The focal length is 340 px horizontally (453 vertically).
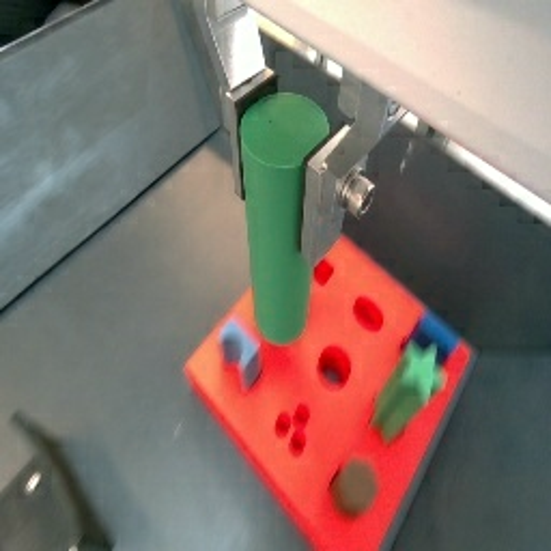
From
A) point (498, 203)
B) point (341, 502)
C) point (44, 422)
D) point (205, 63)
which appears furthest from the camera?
point (205, 63)

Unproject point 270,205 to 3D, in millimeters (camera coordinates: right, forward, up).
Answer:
(0, 127, 20)

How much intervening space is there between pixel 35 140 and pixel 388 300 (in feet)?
1.64

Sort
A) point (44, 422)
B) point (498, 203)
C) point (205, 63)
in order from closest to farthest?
point (498, 203) → point (44, 422) → point (205, 63)

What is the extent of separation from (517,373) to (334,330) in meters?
0.21

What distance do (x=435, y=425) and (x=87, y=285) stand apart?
0.46 m

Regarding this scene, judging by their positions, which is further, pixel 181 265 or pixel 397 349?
pixel 181 265

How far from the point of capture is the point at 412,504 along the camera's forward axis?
0.35 metres

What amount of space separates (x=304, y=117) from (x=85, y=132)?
0.48m

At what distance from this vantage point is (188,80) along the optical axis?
1.869 feet

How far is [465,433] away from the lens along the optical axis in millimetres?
371

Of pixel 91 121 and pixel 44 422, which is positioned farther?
pixel 91 121

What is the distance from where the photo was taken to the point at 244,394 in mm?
358

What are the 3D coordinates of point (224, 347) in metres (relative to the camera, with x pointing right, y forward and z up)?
(-0.045, 0.344, -0.055)

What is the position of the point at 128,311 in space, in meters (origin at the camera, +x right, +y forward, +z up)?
(-0.192, 0.455, -0.036)

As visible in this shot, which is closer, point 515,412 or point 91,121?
point 515,412

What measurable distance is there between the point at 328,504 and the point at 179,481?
16.3cm

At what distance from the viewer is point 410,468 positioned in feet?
1.08

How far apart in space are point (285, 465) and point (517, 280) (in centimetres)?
28.6

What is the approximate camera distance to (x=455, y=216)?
0.37m

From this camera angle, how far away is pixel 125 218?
0.52 meters

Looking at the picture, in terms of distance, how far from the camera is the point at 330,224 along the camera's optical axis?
12.5cm

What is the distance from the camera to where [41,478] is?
36.0 centimetres
